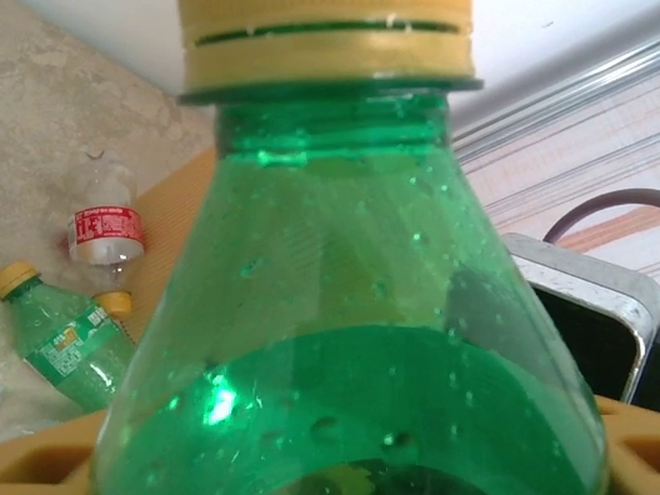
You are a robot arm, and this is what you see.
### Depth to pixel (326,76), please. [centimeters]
roughly 5.9 centimeters

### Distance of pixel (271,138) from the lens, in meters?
roughly 0.065 meters

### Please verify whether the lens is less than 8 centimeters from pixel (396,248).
yes

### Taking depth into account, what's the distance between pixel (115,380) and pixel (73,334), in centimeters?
roughly 4.8 centimeters

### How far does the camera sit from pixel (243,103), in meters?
roughly 0.064 meters

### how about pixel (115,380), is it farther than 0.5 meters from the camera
no

